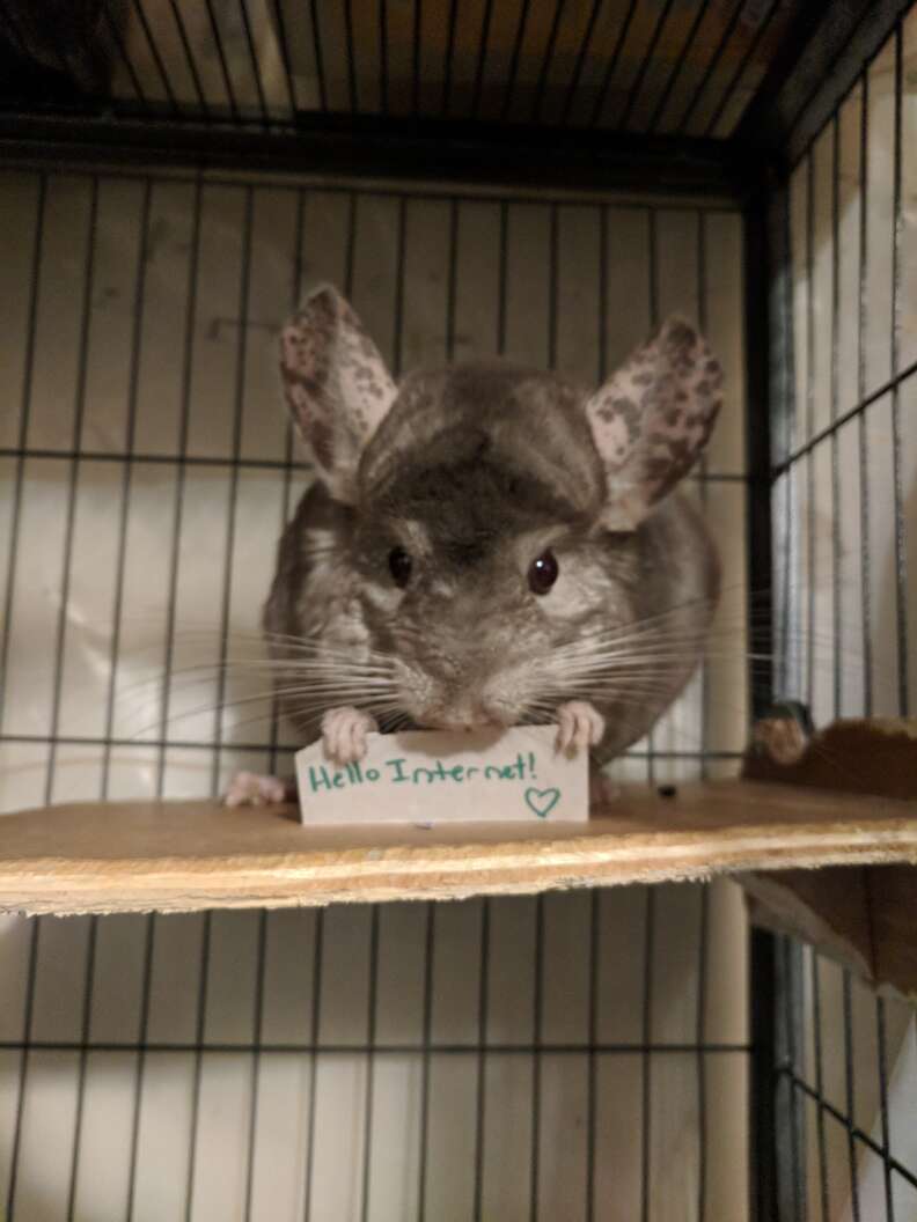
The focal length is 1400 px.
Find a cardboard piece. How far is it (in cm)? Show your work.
Location: (448, 780)
Endpoints: (299, 785), (587, 775)
Size in the image = √((587 − 299)² + (785 − 775)²) = 288 px
Physical size ≈ 6.7 cm
Depth = focal length × physical size ÷ size in the image = 1400 × 6.7 ÷ 288 = 32.6 cm
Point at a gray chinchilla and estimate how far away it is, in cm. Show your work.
Location: (489, 544)
Endpoints: (273, 584), (691, 507)
Size in the image = √((691 − 273)² + (584 − 507)²) = 425 px
Physical size ≈ 11.0 cm
Depth = focal length × physical size ÷ size in the image = 1400 × 11.0 ÷ 425 = 36.2 cm
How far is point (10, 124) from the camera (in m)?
0.40
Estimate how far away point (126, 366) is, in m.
0.47
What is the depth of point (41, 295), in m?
0.46
